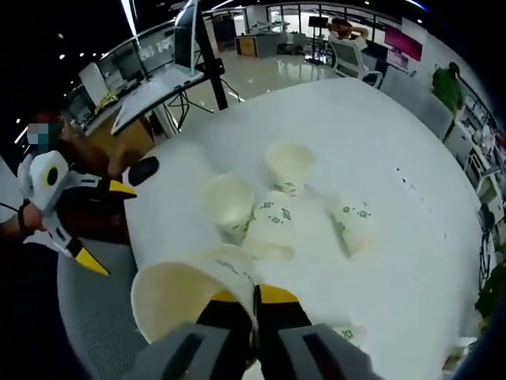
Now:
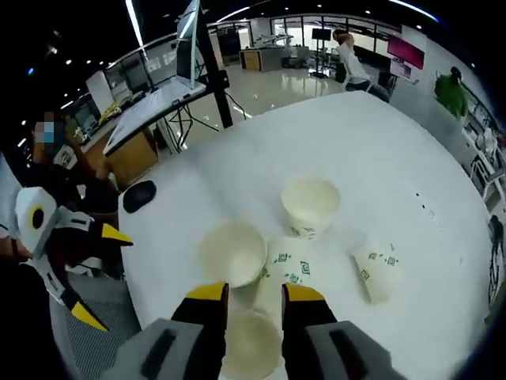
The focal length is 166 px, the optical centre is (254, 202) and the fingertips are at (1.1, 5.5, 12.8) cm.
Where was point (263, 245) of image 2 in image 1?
[250, 194]
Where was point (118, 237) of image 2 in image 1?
[125, 190]
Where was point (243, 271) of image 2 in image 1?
[234, 213]
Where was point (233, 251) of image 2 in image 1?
[225, 199]
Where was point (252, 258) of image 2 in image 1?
[241, 204]
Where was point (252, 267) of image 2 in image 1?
[242, 211]
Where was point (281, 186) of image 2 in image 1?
[266, 149]
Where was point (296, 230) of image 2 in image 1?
[279, 186]
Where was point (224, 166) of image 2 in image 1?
[220, 141]
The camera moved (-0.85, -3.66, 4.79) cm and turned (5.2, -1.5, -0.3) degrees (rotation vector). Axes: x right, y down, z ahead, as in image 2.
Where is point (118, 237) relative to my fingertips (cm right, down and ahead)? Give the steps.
Match in image 1: (125, 190)
Lens distortion: too large to triangulate
Depth ≈ 15.1 cm
Right of the camera ≈ -16.7 cm
Down from the camera ≈ 4.4 cm
Offset = (right, down, depth) - fingertips = (-16.7, 4.4, 15.1) - (1.1, 5.5, 12.8) = (-17.8, -1.1, 2.3) cm
Between the fingers? no
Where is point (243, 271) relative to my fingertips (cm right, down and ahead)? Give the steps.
Match in image 1: (234, 213)
Lens distortion: too large to triangulate
Depth ≈ 15.1 cm
Right of the camera ≈ -1.1 cm
Down from the camera ≈ 6.7 cm
Offset = (right, down, depth) - fingertips = (-1.1, 6.7, 15.1) - (1.1, 5.5, 12.8) = (-2.2, 1.2, 2.3) cm
Between the fingers? no
